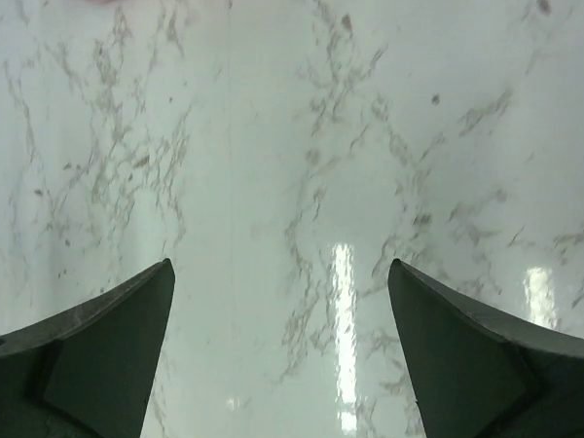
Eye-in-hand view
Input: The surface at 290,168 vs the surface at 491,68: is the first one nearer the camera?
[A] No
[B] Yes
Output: [A]
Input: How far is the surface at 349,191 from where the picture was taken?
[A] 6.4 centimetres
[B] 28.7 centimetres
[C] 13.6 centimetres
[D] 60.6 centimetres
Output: [B]
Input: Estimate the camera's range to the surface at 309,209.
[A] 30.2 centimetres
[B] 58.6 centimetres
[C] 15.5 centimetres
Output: [A]
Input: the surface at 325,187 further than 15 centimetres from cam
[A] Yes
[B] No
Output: [A]
